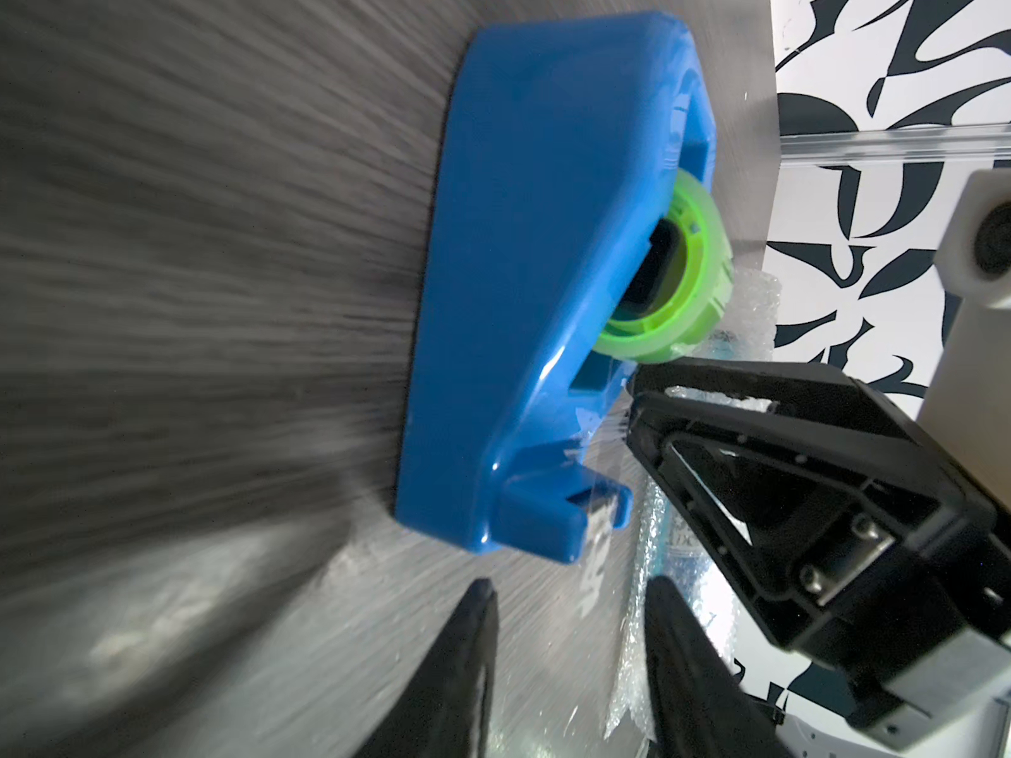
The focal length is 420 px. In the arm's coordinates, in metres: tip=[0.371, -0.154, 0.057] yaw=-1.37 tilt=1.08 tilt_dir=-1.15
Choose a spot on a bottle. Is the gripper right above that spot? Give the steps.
Bottle: pixel (671, 545)
Where the gripper would land: (430, 549)
Error right in the image ~ 0.184 m
Error up in the image ~ -0.113 m
Image right, in the arm's axes = (cos(yaw), sin(yaw)) = (cos(-1.37), sin(-1.37)) = (0.199, -0.980)
Image up, in the arm's axes = (-sin(yaw), cos(yaw)) = (0.980, 0.199)
Move = error right * image right + error up * image up = 0.184 * (0.199, -0.980) + (-0.113) * (0.980, 0.199) = (-0.074, -0.203) m
Target = tip + move = (0.371, -0.154) + (-0.074, -0.203) = (0.297, -0.357) m
Length of the move = sqrt((-0.074)**2 + (-0.203)**2) = 0.216 m
Lined up (within 0.02 m)? 0.216 >= 0.02, so no
